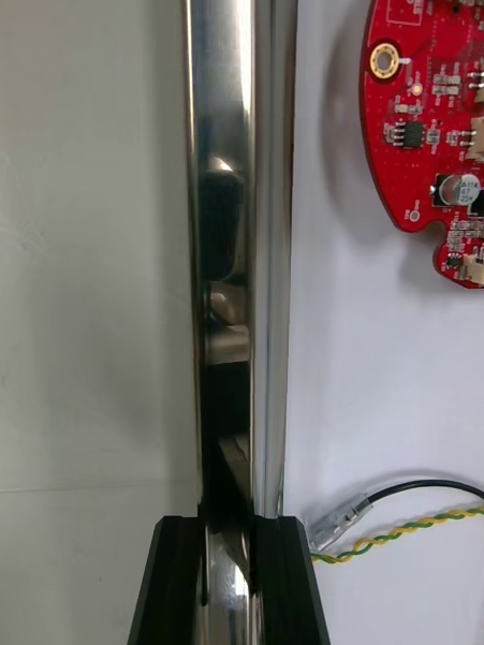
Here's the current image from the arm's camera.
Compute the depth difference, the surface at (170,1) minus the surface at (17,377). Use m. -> -0.021
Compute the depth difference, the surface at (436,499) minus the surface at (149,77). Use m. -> 0.038
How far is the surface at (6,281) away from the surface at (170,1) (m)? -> 0.071
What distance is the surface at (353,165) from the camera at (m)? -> 0.099
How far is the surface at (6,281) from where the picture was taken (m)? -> 0.099
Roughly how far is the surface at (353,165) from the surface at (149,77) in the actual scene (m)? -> 0.049
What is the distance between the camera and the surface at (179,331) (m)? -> 0.106
